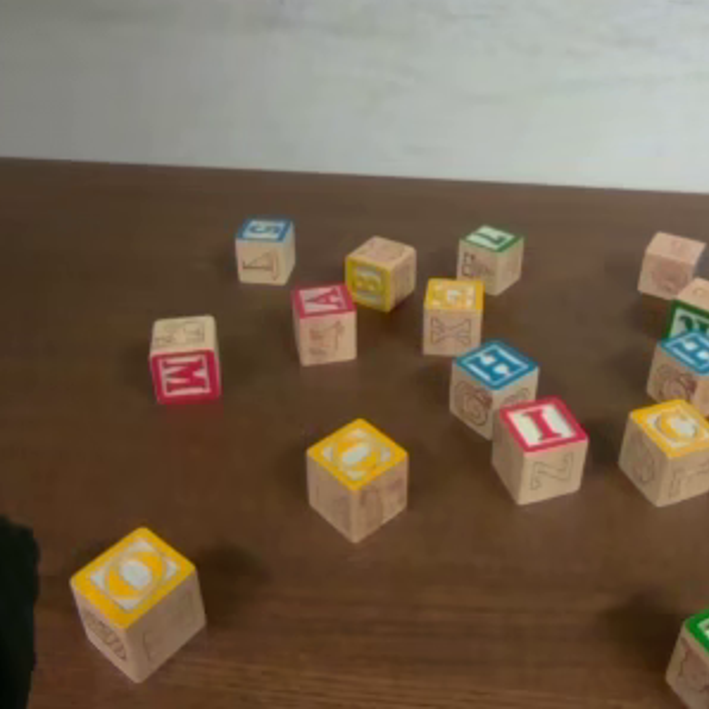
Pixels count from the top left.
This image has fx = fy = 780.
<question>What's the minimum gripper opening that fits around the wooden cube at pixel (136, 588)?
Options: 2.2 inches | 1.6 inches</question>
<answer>1.6 inches</answer>
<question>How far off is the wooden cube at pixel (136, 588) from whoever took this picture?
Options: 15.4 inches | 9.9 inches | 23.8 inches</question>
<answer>9.9 inches</answer>
